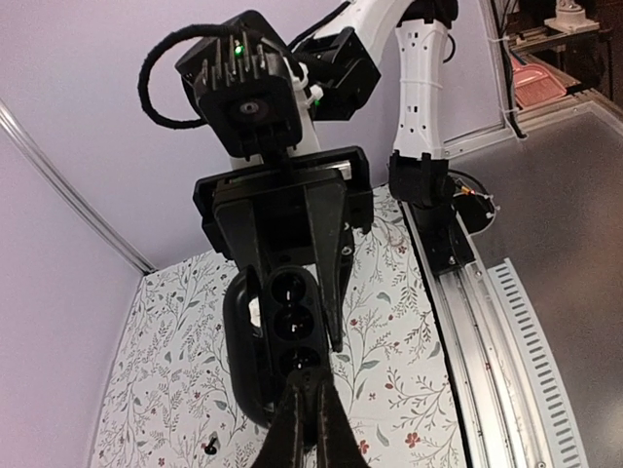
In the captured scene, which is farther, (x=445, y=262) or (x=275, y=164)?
(x=445, y=262)

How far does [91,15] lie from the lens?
1.462ft

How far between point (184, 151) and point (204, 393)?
19.01 inches

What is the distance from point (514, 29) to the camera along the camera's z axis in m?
0.868

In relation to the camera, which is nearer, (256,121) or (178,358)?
(256,121)

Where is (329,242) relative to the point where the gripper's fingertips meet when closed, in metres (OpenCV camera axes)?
(0.009, -0.046, 0.058)

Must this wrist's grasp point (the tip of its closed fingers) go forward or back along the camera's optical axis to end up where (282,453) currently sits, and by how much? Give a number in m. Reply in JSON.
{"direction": "back", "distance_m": 0.034}

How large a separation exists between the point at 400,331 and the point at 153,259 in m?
0.741

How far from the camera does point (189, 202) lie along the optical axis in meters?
0.756

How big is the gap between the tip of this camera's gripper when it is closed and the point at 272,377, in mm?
33

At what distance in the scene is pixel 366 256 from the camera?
55.7 centimetres

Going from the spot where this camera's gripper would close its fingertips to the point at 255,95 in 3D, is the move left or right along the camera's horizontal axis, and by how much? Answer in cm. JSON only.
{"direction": "left", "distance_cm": 2.0}

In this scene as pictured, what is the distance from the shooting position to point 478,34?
19.46 inches

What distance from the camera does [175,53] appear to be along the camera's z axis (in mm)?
519

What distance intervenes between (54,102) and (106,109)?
0.147m

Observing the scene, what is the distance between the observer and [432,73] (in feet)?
1.270

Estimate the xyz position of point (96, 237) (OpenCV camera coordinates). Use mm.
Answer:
(-571, 22, 772)

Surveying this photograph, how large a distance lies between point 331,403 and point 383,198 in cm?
58.6

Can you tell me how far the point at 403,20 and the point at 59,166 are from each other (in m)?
0.816

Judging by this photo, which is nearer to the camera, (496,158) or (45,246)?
(496,158)

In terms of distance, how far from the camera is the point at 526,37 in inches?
31.91

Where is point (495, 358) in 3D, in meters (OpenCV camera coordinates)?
(0.231, 0.159, 0.345)

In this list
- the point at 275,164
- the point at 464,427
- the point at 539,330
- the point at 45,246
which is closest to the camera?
the point at 275,164

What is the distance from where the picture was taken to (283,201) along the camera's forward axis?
0.173 m

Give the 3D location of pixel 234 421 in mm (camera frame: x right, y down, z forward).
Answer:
(-114, 294, 443)

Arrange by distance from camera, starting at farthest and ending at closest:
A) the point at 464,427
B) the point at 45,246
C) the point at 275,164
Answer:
1. the point at 45,246
2. the point at 464,427
3. the point at 275,164

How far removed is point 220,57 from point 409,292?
1.434 ft
